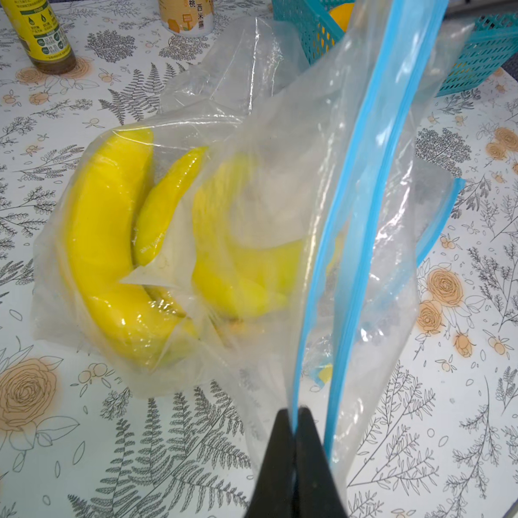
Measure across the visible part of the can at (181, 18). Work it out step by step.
True span ~ 6.9 cm
Edges: (161, 18), (213, 18)
Apparent span = 213 - 161 = 52 px
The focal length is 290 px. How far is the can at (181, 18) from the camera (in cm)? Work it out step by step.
Distance from the camera = focal length * true span / apparent span = 290 * 6.9 / 52 = 38.5 cm
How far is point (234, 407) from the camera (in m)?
0.221
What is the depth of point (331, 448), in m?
0.087
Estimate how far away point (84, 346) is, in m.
0.223
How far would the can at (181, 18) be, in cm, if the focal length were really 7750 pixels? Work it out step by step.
Distance from the camera = focal length * true span / apparent span = 7750 * 6.9 / 52 = 1028.4 cm
